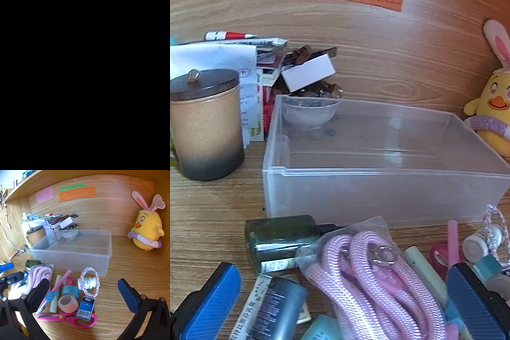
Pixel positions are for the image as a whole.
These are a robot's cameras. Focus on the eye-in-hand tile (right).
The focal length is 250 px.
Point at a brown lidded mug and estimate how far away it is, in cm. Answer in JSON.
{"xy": [202, 127], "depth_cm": 21.6}
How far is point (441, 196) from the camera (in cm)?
22.3
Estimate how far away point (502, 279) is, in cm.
17.3
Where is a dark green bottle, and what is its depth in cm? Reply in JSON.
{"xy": [279, 236], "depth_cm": 16.9}
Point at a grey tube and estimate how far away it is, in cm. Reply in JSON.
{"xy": [270, 325], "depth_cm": 12.7}
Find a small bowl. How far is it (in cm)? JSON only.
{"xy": [309, 113], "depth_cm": 32.0}
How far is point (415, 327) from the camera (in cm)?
14.8
